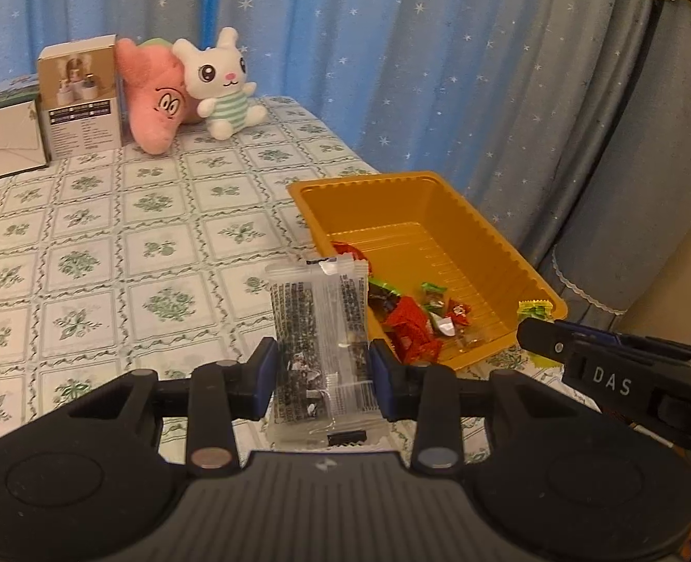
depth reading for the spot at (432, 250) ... 492 mm
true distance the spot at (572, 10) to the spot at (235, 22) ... 904 mm
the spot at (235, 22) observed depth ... 646 mm
